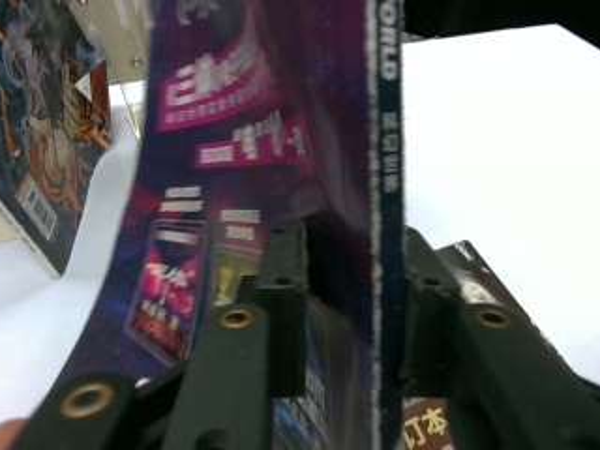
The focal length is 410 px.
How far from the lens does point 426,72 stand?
44.6cm

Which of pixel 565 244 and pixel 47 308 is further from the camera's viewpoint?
pixel 565 244

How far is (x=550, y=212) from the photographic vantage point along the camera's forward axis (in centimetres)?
31.8

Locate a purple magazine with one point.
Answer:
(229, 122)

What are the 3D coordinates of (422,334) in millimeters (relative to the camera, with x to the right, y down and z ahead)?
(24, 22, 79)

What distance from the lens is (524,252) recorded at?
29.1cm

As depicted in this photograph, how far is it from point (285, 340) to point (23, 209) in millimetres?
203

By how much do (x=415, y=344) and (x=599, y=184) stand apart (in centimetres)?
35.7

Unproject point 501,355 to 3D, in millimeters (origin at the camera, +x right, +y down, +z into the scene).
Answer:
(31, 20, 62)

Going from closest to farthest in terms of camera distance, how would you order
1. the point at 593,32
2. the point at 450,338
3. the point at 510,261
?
the point at 450,338, the point at 510,261, the point at 593,32

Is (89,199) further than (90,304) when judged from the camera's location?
Yes

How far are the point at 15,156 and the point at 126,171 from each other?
10.5cm

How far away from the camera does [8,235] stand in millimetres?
275

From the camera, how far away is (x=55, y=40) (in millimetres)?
278

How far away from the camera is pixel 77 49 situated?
1.028ft

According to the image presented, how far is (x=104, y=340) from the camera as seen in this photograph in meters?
0.23

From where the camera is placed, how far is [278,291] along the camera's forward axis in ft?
0.25

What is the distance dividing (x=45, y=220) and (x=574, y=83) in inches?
20.86
